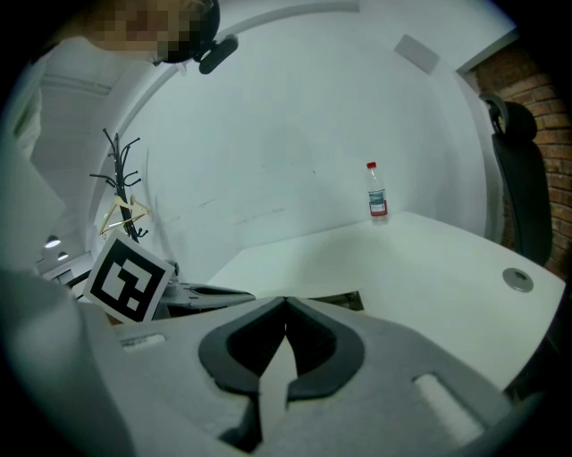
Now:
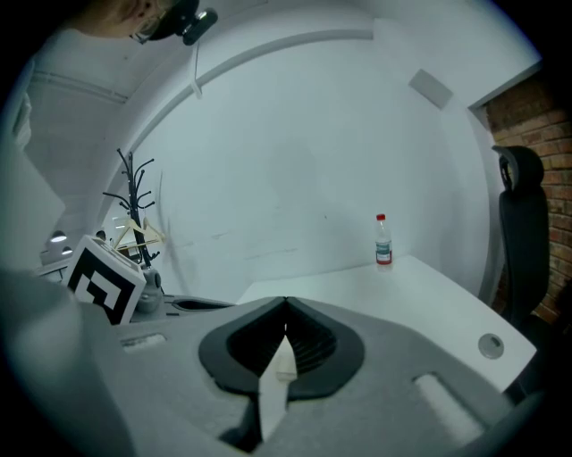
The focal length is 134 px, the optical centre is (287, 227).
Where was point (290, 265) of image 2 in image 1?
[280, 227]
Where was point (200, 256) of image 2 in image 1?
[188, 229]
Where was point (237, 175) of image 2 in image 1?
[221, 139]
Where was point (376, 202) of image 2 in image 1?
[366, 156]
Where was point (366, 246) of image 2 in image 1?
[359, 203]
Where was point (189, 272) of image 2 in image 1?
[178, 249]
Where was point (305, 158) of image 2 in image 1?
[289, 115]
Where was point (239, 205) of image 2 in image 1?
[224, 168]
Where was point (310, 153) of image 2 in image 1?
[295, 110]
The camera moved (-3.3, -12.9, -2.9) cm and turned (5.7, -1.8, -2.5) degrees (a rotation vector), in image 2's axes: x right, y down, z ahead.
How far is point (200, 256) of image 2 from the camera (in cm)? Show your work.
Same point in image 1: (188, 229)
Lens distortion: too large to triangulate
Depth by eye ~ 77.1 cm
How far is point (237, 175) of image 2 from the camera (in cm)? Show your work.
Same point in image 1: (221, 139)
Lens distortion: too large to triangulate
Depth by eye ~ 64.2 cm
